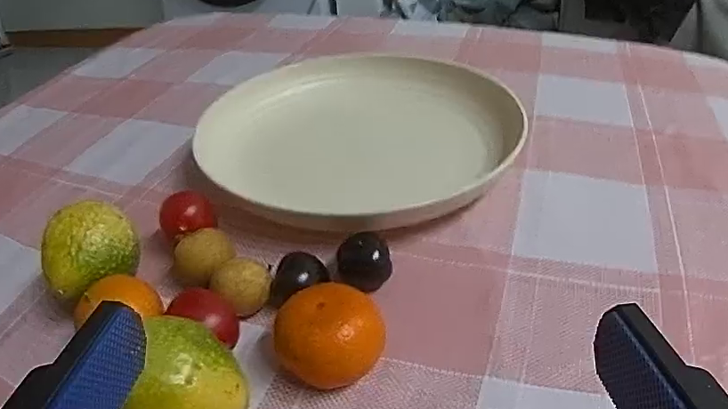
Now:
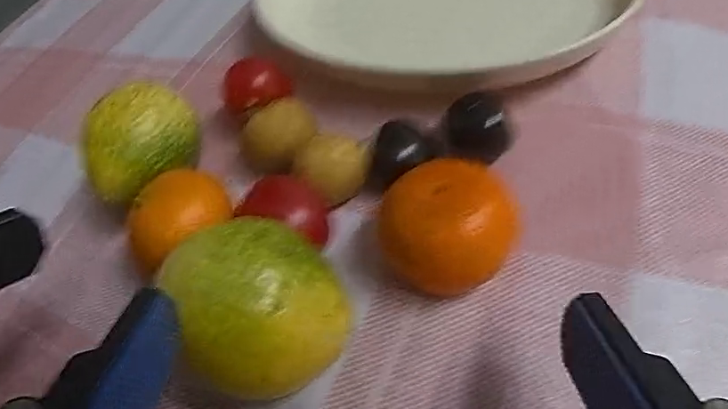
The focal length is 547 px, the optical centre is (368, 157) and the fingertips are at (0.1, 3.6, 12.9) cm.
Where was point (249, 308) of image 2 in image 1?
[168, 380]
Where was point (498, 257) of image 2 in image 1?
[368, 361]
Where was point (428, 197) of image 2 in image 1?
[312, 310]
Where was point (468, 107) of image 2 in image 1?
[358, 243]
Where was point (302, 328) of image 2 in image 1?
[207, 400]
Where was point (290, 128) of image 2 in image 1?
[212, 252]
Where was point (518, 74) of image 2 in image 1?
[406, 217]
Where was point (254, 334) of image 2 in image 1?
[170, 400]
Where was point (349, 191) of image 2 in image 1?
[255, 306]
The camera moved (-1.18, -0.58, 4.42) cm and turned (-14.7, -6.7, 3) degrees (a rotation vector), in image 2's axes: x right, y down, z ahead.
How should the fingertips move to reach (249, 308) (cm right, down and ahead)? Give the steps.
Same point in image 1: (168, 380)
Lens distortion: too large to triangulate
Estimated depth: about 12.0 cm
Right of the camera: about -2.7 cm
Down from the camera: about 3.5 cm
From the fingertips = (right, down, depth) - fingertips = (-2.7, 3.5, 12.0) - (0.1, 3.6, 12.9) = (-2.8, -0.1, -0.9) cm
Would the fingertips close on that exact spot? maybe
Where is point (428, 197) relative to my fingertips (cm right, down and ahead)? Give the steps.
Same point in image 1: (312, 310)
Lens distortion: small
Corrected for the turn = (312, 310) rotated by (14.7, 6.7, -3) degrees = (382, 166)
Shift in x = 382 - 428 = -46 px
Pixels from centre = 382 - 368 = 14 px
Depth = (focal length * move right - pixels from centre * move ahead) / shift = (547 * (-1.18) - 14 * 4.42) / (-46) = (-645.46 - 61.88) / (-46) = -707.34 / (-46) = 15.4 cm
Right of the camera = (x - centre x) * depth / focal length = (428 - 368) * 15.4 / 547 = 1.7 cm
Down from the camera = (y - centre y) * depth / focal length = (197 - 157) * 15.4 / 547 = 1.1 cm
From the fingertips = (right, down, depth) - fingertips = (1.7, 1.1, 15.4) - (0.1, 3.6, 12.9) = (1.6, -2.5, 2.5) cm
Would the fingertips close on that exact spot? no
